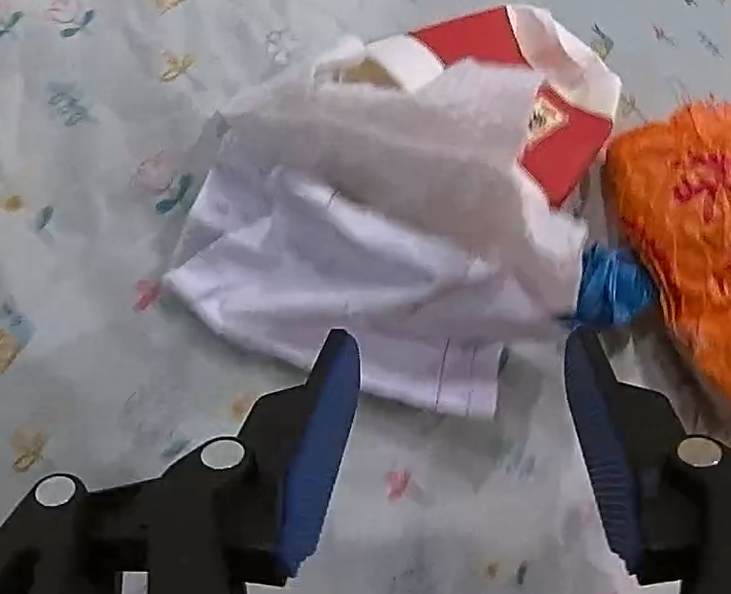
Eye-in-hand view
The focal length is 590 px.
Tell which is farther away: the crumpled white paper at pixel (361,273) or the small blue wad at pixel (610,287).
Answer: The small blue wad
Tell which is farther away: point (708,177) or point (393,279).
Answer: Point (708,177)
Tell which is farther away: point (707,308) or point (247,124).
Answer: Point (707,308)
